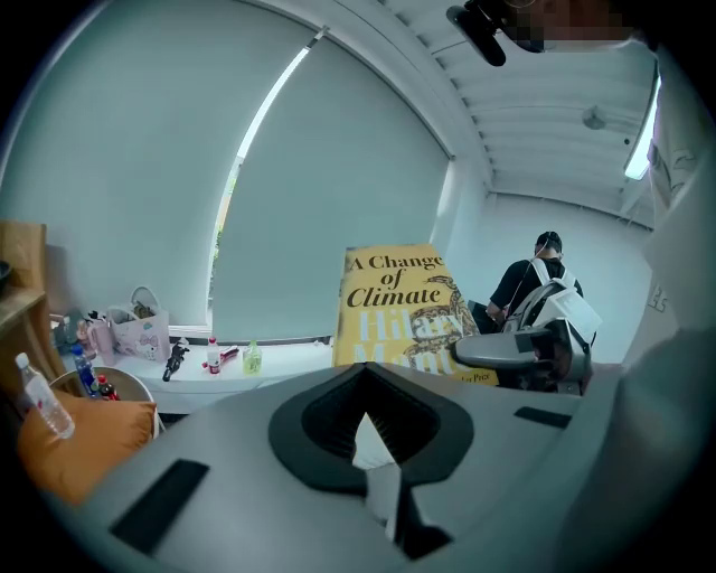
**Does the surface at [404, 226] appear deeper in the image than the surface at [468, 265]? Write 1 for yes and 0 for no.**
0

**From this vantage point, how far off is the book at pixel [397, 308]?**
Around 20cm.

**depth from camera for the white ledge at pixel [280, 360]**
79cm.

**For the surface at [410, 209] and the surface at [226, 291], whose distance to the camera is larger?**
the surface at [410, 209]

**Determine the distance from the surface at [255, 362] to the surface at [468, 265].**
Looks like 229cm.

**Camera-to-surface at [267, 316] range?**
Looks like 87cm.

**Find the real distance, not the image one, between the white ledge at pixel [280, 360] and the book at pixel [397, 308].**
Estimated: 85cm.

**Camera-to-surface at [255, 362] range?**
Approximately 70cm.

